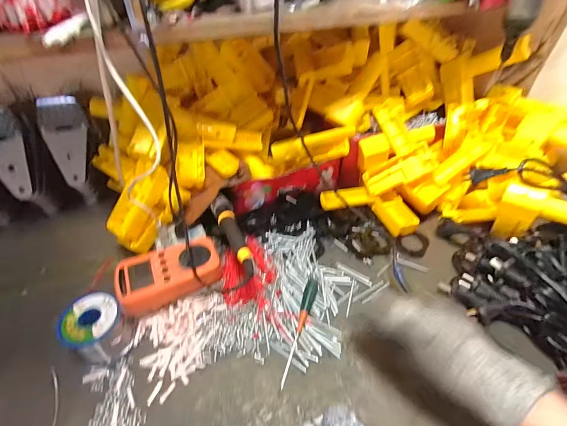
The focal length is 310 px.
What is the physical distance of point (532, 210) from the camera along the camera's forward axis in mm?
448

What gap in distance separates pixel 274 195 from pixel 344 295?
0.202 metres

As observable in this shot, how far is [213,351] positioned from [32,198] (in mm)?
404

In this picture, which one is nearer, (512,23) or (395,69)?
(512,23)

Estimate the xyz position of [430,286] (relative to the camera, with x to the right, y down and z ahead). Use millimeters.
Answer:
(217, 109, 464)

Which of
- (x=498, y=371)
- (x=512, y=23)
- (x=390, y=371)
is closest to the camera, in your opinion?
(x=498, y=371)

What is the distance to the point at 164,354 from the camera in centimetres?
39.4

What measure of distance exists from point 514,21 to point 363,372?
515 mm

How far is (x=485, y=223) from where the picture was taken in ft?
1.797

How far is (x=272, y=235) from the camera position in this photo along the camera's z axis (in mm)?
524

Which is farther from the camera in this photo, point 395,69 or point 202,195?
point 395,69

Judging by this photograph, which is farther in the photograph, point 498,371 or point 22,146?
point 22,146

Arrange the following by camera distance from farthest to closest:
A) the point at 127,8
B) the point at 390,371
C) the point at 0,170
the point at 0,170
the point at 390,371
the point at 127,8

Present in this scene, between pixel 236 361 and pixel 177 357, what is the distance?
7.2 cm

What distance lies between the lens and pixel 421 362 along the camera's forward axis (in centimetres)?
29.0

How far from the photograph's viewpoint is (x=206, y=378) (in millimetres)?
377

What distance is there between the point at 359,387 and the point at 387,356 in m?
0.055

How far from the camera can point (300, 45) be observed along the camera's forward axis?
59.0 centimetres

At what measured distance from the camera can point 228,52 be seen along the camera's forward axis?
1.739 feet

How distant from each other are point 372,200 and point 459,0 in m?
0.319

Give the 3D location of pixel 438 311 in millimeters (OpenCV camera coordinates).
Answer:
(151, 96, 307)

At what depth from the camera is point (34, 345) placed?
46.4cm

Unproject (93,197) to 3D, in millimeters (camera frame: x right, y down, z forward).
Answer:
(-343, -27, 570)
